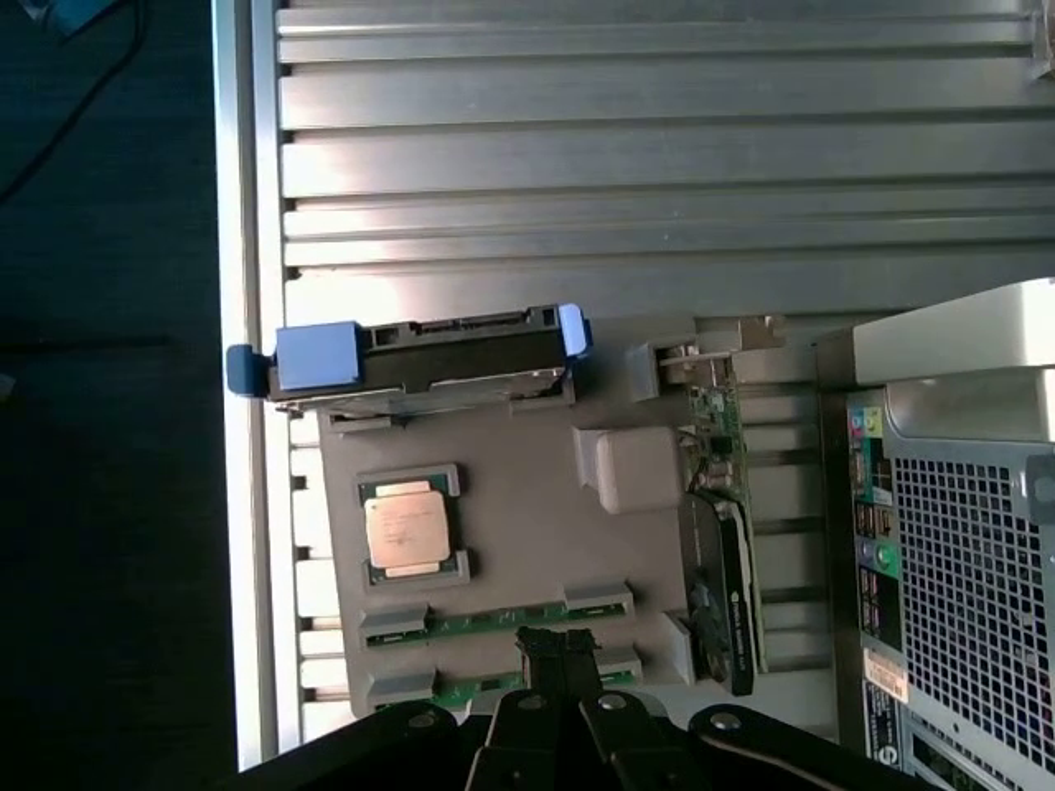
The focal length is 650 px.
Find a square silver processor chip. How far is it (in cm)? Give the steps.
Position in the image: (407, 536)
Edge pixels: (402, 485), (412, 574)
Size in pixels = √((412 - 402)² + (574 - 485)²) = 90 px
Physical size ≈ 4.8 cm
Distance = focal length · physical size / size in pixels = 650 · 4.8 / 90 = 34.7 cm
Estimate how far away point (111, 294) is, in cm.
122.4
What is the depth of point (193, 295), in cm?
122.4
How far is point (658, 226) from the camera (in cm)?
38.2
